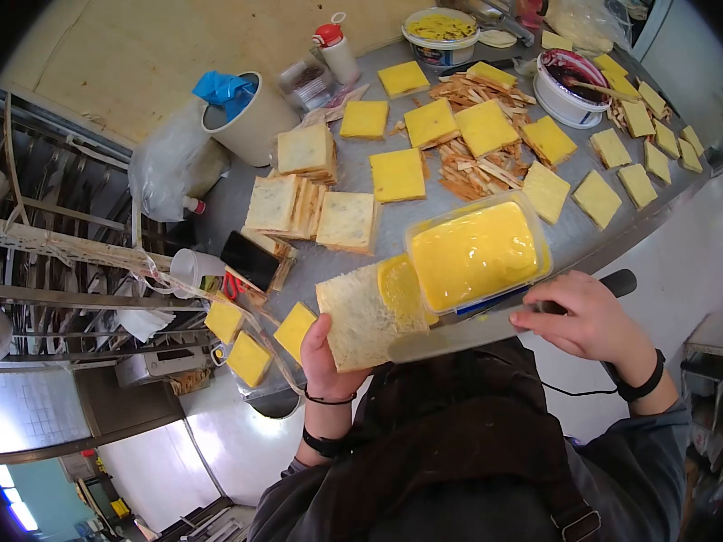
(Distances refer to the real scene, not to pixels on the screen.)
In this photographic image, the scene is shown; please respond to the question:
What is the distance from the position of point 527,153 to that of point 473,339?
0.502 m

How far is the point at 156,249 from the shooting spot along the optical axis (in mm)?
658

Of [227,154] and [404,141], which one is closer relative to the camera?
[404,141]

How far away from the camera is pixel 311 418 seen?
32.2 cm

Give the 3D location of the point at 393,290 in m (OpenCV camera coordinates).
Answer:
(0.032, 0.020, 0.284)

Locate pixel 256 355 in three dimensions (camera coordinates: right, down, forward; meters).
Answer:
(-0.247, 0.196, 0.598)

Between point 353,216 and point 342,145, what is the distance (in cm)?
23.4

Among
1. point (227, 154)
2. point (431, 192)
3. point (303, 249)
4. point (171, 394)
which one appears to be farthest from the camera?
point (171, 394)

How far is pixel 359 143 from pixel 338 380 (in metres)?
0.550

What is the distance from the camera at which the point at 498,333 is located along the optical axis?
0.822 feet

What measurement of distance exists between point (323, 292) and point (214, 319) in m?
0.486

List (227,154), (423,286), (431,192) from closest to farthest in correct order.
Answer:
(423,286), (431,192), (227,154)

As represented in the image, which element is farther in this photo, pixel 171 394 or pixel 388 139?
pixel 171 394

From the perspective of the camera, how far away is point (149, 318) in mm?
600

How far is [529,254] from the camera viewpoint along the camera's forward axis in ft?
1.509

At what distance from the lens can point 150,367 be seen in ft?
3.399

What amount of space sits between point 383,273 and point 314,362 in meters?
0.125

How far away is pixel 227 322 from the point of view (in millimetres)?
632

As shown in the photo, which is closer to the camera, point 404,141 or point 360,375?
point 360,375

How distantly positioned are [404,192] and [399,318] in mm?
340

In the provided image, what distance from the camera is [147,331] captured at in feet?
2.000

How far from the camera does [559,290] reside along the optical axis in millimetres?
210

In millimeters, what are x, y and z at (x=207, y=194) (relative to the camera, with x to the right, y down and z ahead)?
(-466, -232, 729)
